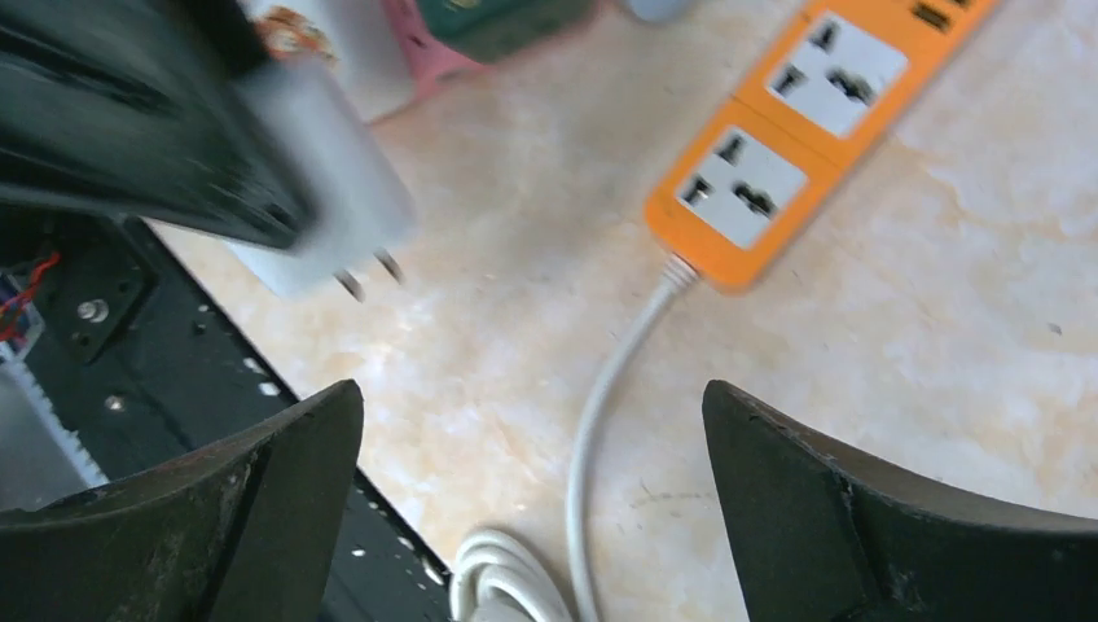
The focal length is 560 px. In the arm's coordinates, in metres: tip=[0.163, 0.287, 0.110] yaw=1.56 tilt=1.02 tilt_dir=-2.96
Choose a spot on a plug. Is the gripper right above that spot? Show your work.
Plug: pixel (324, 195)
Where the gripper would land: (601, 389)
Gap right in the image: about -0.034 m
Gap up in the image: about 0.044 m
Image right, in the arm's axes = (cos(yaw), sin(yaw)) = (cos(1.56), sin(1.56)) = (0.011, 1.000)
Image up, in the arm's axes = (-sin(yaw), cos(yaw)) = (-1.000, 0.011)
Move = gap right * image right + gap up * image up = -0.034 * (0.011, 1.000) + 0.044 * (-1.000, 0.011) = (-0.044, -0.034) m
Target = tip + move = (0.163, 0.287) + (-0.044, -0.034) = (0.119, 0.253) m
Distance to move = sqrt((-0.044)^2 + (-0.034)^2) = 0.056 m
Lined up (within 0.02 m)? 0.056 >= 0.02, so no
